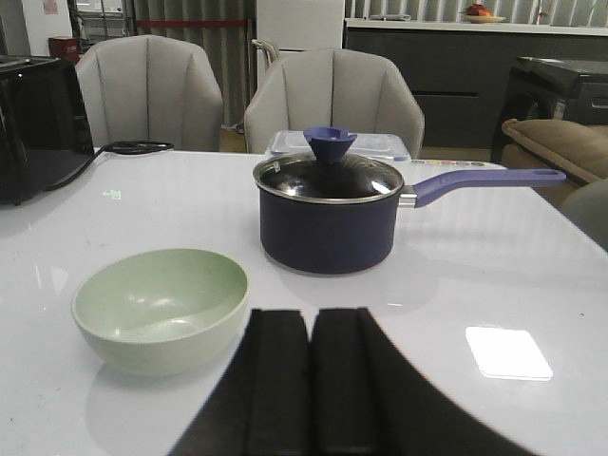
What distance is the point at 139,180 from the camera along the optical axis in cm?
75.8

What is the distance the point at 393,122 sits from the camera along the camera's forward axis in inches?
49.42

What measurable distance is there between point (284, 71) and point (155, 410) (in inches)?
43.17

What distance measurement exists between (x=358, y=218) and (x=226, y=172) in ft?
1.288

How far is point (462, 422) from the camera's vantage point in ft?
0.245

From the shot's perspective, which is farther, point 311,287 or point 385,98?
point 385,98

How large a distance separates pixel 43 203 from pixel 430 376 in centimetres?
56.3

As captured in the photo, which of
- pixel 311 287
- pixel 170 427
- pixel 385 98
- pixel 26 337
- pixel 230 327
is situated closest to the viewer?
pixel 170 427

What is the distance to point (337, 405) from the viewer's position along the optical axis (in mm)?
83

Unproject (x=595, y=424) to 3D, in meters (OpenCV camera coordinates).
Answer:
(0.209, 0.147, 0.334)

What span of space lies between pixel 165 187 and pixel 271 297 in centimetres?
34.9

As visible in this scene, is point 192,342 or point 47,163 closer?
point 192,342

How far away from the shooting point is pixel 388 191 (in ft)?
1.623

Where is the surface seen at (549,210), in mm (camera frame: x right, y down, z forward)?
(369, -10, 699)

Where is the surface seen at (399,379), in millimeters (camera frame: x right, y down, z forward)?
(18, 29, 85)

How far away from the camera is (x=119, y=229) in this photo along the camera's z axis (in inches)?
23.42

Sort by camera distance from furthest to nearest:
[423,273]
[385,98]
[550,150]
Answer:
[550,150]
[385,98]
[423,273]

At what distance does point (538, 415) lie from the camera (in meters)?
0.340

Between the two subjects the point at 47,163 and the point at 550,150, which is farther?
the point at 550,150

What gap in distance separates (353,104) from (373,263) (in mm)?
879

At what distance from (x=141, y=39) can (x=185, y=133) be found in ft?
1.124

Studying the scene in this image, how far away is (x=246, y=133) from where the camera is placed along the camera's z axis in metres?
1.241

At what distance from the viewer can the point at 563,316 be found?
0.452 metres
